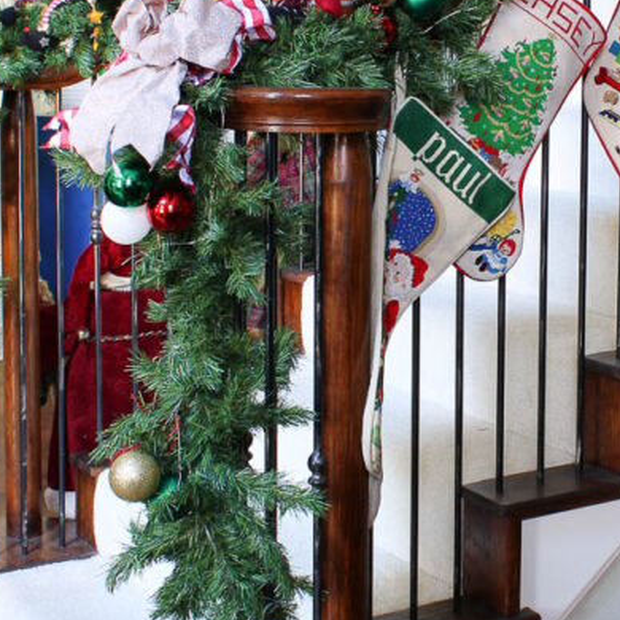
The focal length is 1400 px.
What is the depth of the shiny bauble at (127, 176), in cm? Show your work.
Opposite edges: (127, 144), (127, 207)
True size ≈ 7.8 cm
Size in pixels = 207 - 144 = 63 px
Depth = focal length * true size / size in pixels = 1400 * 7.8 / 63 = 173.3 cm
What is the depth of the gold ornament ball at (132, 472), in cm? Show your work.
Opposite edges: (107, 475), (161, 475)
True size ≈ 7.1 cm
Size in pixels = 161 - 107 = 54 px
Depth = focal length * true size / size in pixels = 1400 * 7.1 / 54 = 184.1 cm
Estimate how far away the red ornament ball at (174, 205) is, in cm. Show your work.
Opposite edges: (171, 181), (171, 234)
True size ≈ 6.7 cm
Size in pixels = 234 - 181 = 53 px
Depth = focal length * true size / size in pixels = 1400 * 6.7 / 53 = 177.0 cm
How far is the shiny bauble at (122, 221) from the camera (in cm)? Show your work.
Opposite edges: (99, 224), (152, 224)
True size ≈ 6.5 cm
Size in pixels = 152 - 99 = 53 px
Depth = focal length * true size / size in pixels = 1400 * 6.5 / 53 = 171.7 cm
